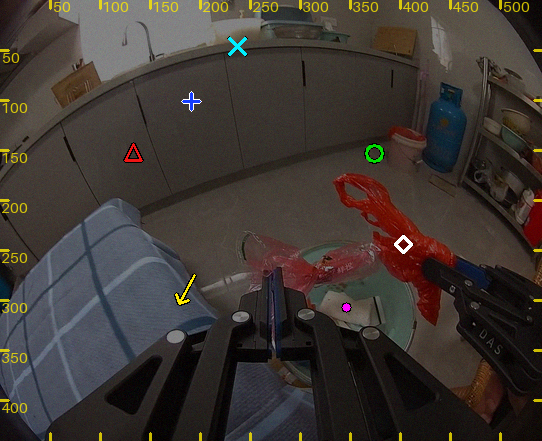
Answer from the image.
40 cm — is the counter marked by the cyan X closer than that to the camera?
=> no
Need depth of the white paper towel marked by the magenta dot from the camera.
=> The white paper towel marked by the magenta dot sits about 33.1 cm away.
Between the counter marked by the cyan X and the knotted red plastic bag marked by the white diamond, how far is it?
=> 101.3 cm
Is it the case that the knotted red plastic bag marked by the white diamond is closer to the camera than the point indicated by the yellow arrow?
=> yes
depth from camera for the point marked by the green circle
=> Maybe 135.7 cm.
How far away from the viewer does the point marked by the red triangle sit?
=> Roughly 81.5 cm from the viewpoint.
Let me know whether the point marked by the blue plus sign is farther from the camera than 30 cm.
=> yes
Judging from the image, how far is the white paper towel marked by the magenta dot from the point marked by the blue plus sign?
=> 97.7 cm or so.
